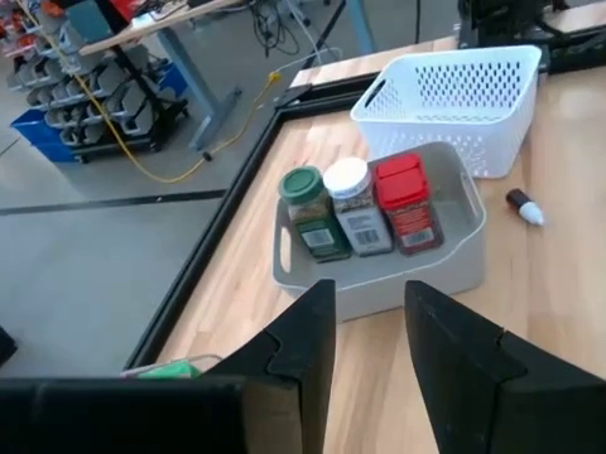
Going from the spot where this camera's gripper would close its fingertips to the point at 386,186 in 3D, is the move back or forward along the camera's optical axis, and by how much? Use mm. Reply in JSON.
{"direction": "forward", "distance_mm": 277}

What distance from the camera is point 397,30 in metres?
2.778

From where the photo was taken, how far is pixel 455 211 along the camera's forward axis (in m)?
0.441

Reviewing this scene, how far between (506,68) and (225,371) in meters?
0.540

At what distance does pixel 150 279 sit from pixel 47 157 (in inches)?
92.98

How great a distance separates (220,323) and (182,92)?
10.546 ft

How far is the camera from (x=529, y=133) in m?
0.475

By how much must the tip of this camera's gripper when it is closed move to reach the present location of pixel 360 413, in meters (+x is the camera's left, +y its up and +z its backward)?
(-0.030, -0.137, -0.231)

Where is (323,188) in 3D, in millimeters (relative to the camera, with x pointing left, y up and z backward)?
(-22, 38, -411)

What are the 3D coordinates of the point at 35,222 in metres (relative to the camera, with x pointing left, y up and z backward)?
(1.870, 0.030, -3.008)

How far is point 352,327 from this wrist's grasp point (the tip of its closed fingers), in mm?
302

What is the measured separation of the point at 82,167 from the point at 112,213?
0.978 meters

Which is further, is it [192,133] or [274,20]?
[274,20]

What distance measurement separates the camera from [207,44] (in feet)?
13.750

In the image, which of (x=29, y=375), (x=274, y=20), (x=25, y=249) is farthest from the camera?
(x=274, y=20)

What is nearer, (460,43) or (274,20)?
(460,43)

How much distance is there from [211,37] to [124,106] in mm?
1902

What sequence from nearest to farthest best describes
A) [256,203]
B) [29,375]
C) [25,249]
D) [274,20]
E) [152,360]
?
[152,360]
[256,203]
[29,375]
[25,249]
[274,20]

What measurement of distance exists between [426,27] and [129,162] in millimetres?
2309

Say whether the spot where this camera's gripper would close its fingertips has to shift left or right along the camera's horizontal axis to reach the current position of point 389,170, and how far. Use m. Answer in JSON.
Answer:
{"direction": "right", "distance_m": 0.067}

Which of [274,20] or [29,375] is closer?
[29,375]

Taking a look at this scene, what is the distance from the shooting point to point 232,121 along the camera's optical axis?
9.429 ft

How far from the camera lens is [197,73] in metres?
2.810

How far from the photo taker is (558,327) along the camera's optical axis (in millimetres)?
316

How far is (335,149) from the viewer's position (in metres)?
0.621

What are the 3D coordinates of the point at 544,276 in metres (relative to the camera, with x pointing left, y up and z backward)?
(-0.217, -0.045, -0.349)

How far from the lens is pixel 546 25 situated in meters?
0.537
